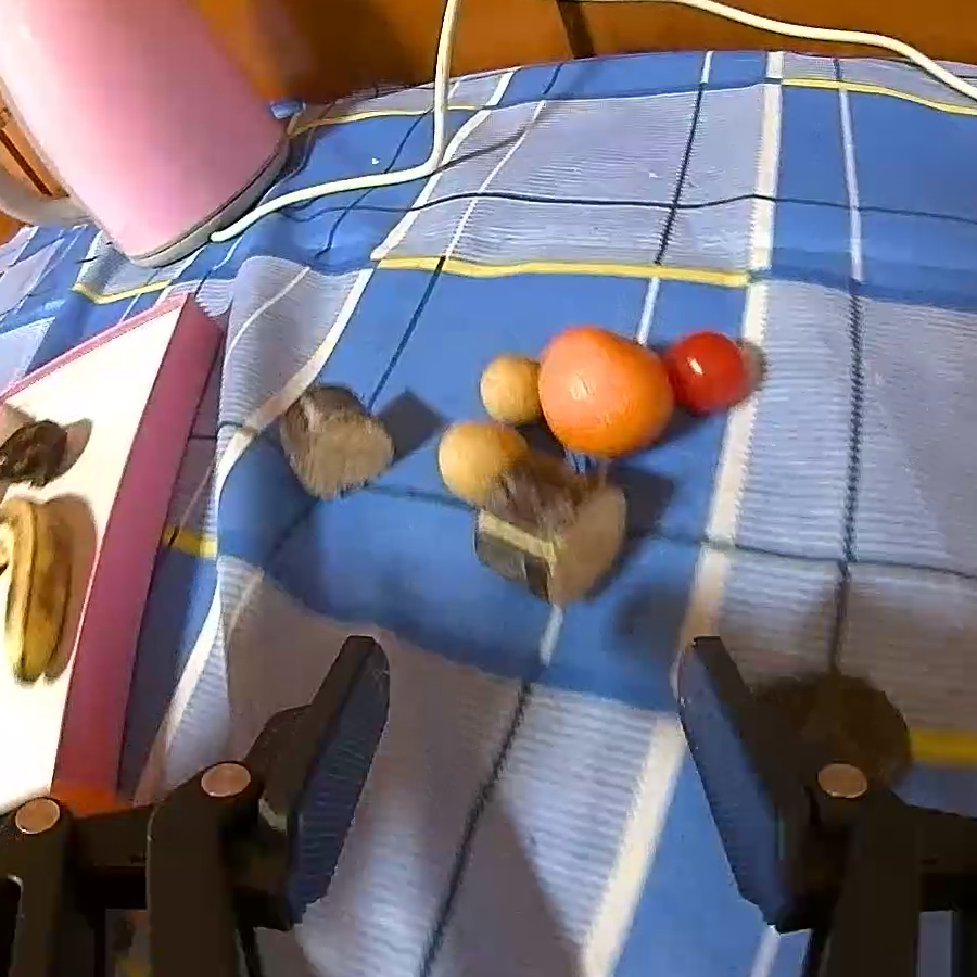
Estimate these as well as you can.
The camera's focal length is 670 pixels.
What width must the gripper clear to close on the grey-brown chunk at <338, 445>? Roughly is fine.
Approx. 3 centimetres.
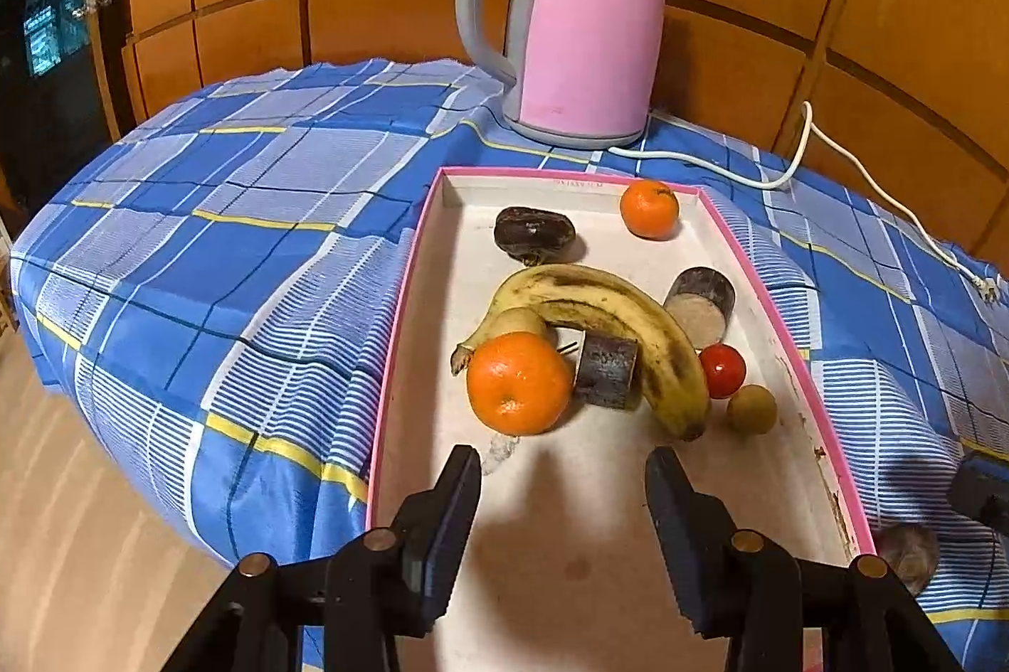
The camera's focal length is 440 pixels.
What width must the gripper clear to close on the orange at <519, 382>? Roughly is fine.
Approx. 4 centimetres.
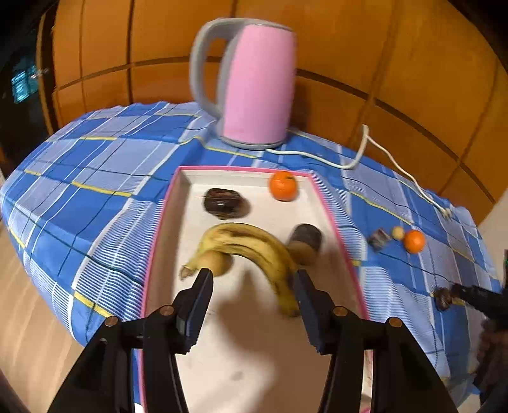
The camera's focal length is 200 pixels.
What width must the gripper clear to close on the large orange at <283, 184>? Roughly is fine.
Approx. 4 centimetres.
